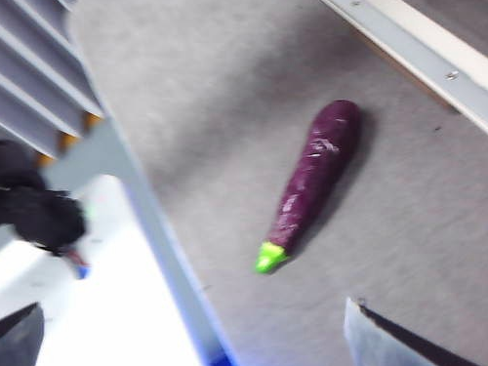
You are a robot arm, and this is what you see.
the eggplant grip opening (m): 0.037
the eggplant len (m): 0.153
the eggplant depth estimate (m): 0.379
